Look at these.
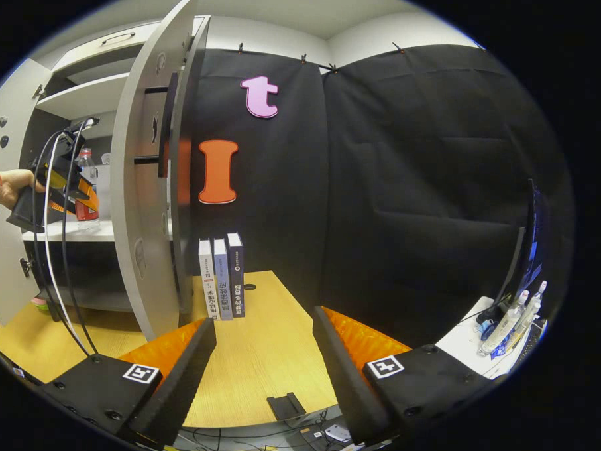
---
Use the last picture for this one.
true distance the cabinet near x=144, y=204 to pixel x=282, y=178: 78 centimeters
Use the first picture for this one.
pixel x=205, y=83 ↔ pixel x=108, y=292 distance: 105 centimeters
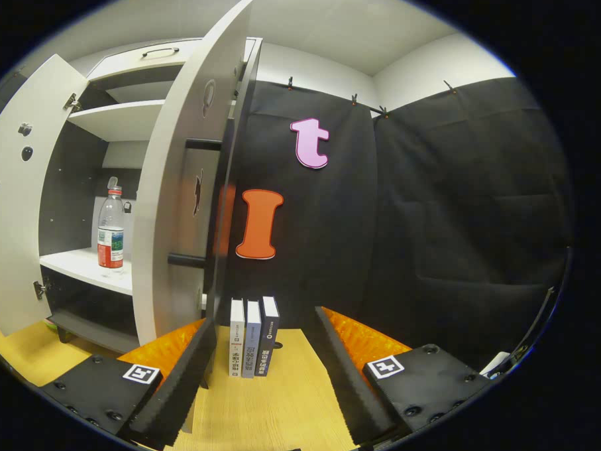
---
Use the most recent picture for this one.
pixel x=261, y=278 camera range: 83 centimeters
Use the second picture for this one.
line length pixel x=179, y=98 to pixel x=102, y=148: 72 centimeters
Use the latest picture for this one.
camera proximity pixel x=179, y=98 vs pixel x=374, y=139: pixel x=179, y=98
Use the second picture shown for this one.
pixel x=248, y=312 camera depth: 51 centimeters
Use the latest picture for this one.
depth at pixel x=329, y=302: 91 centimeters
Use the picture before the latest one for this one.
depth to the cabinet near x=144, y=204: 20 centimeters
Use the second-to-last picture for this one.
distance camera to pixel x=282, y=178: 95 centimeters
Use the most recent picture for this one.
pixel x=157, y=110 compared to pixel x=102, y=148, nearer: pixel x=157, y=110
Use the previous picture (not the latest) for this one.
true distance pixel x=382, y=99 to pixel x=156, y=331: 117 centimeters
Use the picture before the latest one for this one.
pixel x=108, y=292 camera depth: 39 centimeters
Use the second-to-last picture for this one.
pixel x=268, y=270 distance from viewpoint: 101 centimeters
